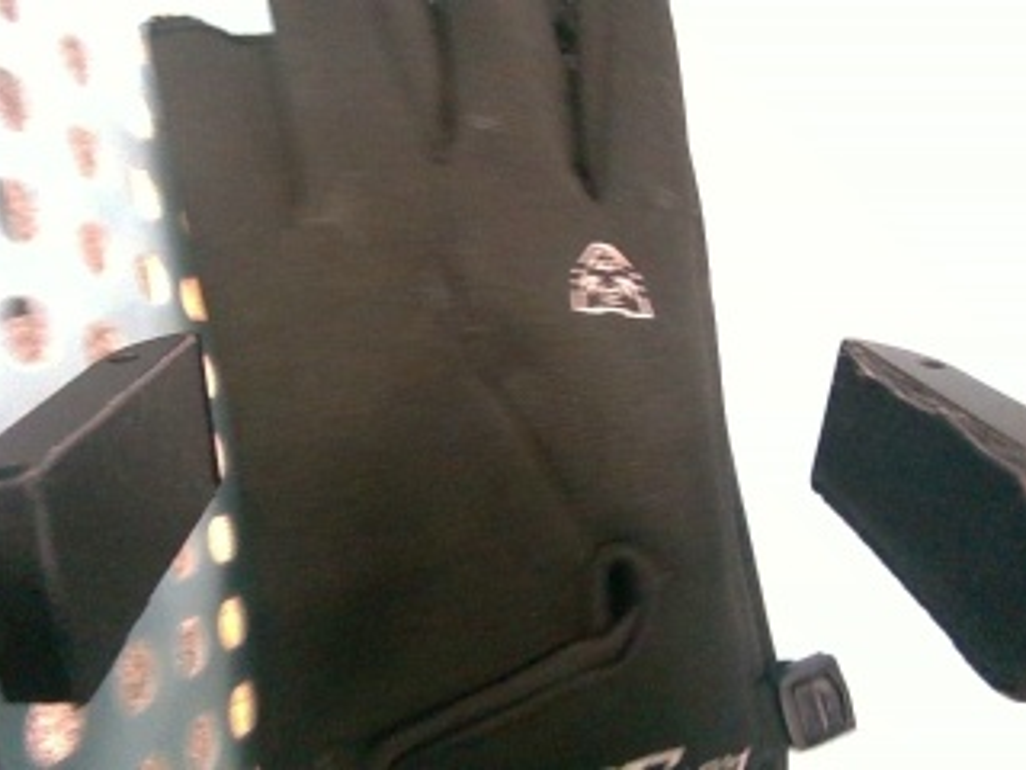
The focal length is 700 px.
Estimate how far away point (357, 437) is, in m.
0.110
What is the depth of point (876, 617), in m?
0.136
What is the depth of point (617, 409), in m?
0.112
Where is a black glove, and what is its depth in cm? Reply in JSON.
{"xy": [466, 399], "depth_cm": 11.0}
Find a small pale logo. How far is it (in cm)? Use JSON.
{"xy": [610, 280], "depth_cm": 11.5}
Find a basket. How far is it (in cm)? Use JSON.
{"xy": [97, 206], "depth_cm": 10.5}
